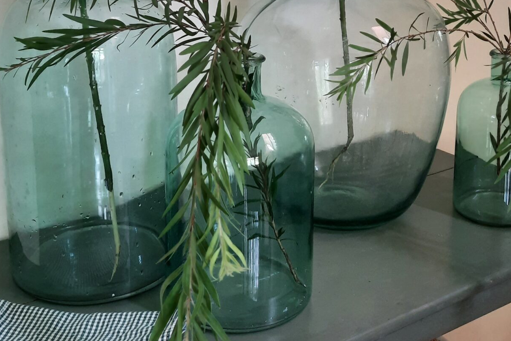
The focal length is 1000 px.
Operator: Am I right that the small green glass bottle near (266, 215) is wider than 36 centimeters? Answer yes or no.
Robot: no
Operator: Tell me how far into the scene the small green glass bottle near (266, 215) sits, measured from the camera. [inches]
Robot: 39.8 inches
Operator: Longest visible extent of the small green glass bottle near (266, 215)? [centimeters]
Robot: 27.3 centimeters
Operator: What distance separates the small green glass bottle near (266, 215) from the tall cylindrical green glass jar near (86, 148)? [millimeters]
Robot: 210 millimeters
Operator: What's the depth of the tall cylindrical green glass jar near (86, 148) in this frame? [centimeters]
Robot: 106.5 centimeters
